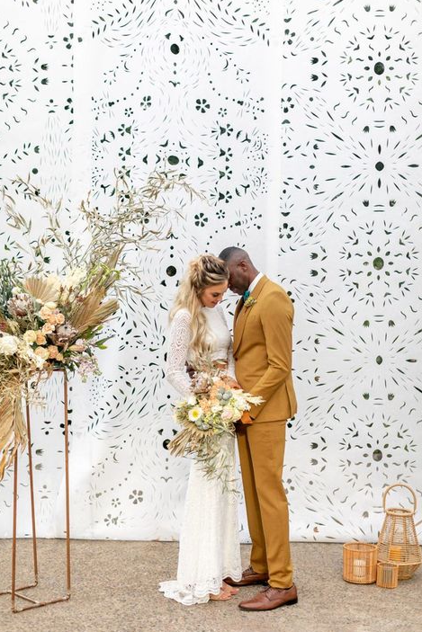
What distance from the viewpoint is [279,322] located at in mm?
3797

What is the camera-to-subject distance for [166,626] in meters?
3.59

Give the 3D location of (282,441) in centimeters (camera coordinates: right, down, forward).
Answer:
(35, 61, 391)

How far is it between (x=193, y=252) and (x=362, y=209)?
1.06 meters

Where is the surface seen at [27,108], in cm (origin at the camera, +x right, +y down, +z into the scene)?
(-113, -128, 495)

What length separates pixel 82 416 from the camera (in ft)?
16.3

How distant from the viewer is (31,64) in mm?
4939

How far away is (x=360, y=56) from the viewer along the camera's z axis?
16.0 ft

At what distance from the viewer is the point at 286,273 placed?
4926mm

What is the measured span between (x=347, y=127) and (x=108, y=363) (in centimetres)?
206

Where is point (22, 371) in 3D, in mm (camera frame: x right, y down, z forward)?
(-836, 247, 3562)

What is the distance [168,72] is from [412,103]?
1.49 meters

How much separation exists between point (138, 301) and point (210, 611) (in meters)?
1.95

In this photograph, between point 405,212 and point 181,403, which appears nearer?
point 181,403

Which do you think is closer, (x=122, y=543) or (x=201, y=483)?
(x=201, y=483)

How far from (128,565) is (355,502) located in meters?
1.46

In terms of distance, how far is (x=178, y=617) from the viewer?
3.69 metres

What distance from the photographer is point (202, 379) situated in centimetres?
379

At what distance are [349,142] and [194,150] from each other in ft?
3.09

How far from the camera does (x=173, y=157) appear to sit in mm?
4907

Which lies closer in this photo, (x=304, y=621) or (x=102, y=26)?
(x=304, y=621)
